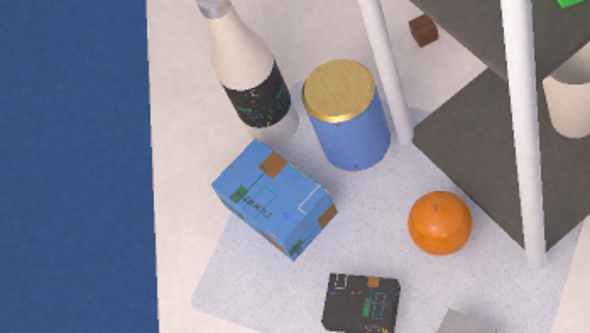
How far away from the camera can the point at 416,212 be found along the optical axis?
956 millimetres

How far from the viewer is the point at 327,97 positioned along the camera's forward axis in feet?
3.195

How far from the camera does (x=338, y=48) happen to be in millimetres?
1135

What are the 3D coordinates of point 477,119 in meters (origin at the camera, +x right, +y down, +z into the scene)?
(0.191, -0.050, 1.039)

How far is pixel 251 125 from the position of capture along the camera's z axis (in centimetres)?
106.1

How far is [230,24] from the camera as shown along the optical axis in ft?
3.054

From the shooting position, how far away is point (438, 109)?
1056 millimetres

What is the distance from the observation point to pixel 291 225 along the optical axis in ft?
3.224

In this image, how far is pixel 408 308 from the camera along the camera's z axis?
0.970m

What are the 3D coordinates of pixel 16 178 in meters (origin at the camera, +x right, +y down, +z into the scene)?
(-0.641, 0.025, 2.334)

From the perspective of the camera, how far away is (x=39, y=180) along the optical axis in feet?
7.600
